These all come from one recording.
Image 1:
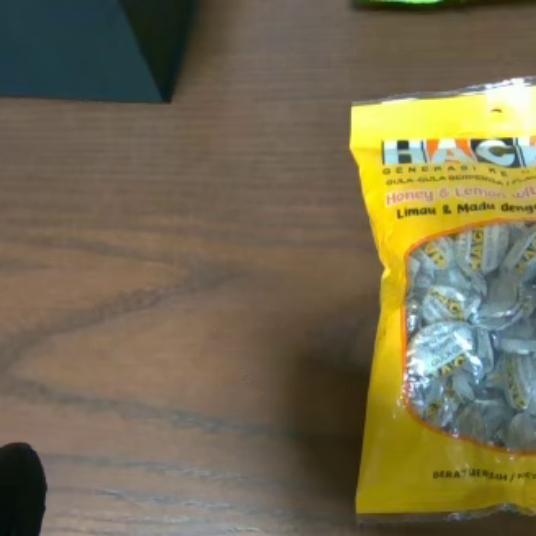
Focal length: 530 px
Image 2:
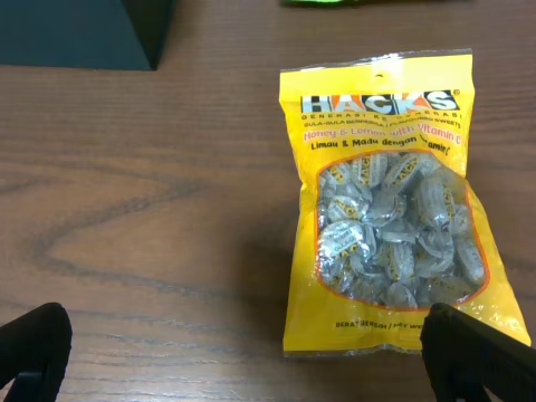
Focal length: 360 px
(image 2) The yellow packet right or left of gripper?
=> right
